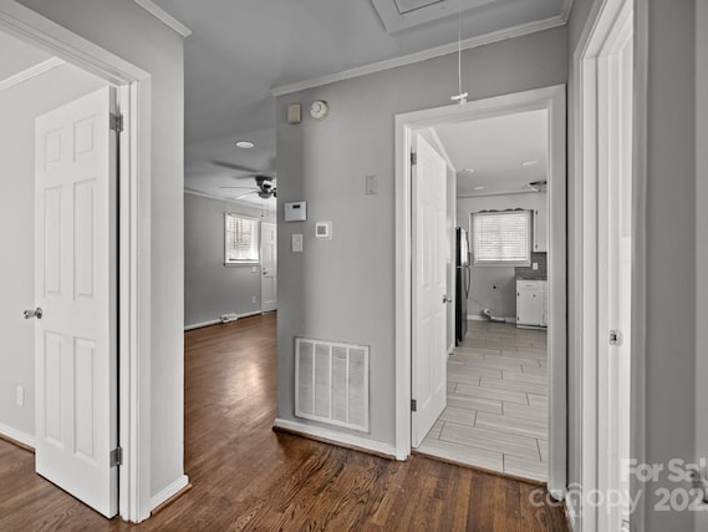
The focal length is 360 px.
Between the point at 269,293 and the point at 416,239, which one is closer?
the point at 416,239

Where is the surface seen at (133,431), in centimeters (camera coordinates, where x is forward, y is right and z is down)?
(171, -104, 78)

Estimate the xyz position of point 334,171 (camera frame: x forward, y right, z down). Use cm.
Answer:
(246, -13, -64)

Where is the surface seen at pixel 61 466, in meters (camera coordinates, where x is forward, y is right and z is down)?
(1.95, -1.58, 1.08)

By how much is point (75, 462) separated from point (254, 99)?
259cm

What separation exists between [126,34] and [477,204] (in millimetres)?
6690

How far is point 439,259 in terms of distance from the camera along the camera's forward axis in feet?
9.66

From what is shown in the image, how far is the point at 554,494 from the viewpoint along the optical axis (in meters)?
1.90

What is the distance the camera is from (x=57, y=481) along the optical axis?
1.97 m

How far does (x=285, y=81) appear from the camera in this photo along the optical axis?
99.7 inches

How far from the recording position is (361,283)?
7.83 ft

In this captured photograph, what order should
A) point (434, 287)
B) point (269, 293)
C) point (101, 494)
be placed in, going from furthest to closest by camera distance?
1. point (269, 293)
2. point (434, 287)
3. point (101, 494)

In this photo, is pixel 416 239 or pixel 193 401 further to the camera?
pixel 193 401

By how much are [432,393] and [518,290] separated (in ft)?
15.0

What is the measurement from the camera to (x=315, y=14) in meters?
1.84

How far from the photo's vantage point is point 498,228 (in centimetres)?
718

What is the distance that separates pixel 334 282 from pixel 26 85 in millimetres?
2264

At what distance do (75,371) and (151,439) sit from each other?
541 mm

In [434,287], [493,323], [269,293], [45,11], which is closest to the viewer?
[45,11]

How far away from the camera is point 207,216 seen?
22.9 feet

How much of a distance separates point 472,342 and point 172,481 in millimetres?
4442

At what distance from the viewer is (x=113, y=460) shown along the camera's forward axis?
1.73m

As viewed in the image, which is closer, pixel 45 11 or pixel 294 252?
pixel 45 11
